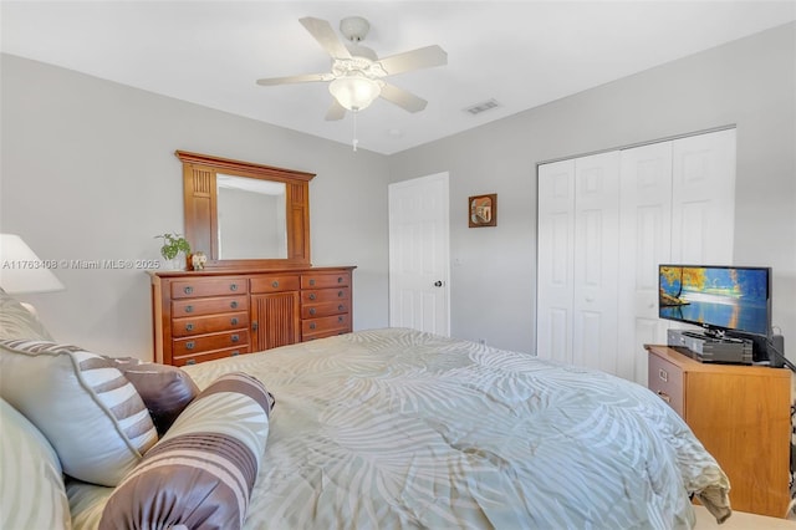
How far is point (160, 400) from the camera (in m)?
0.944
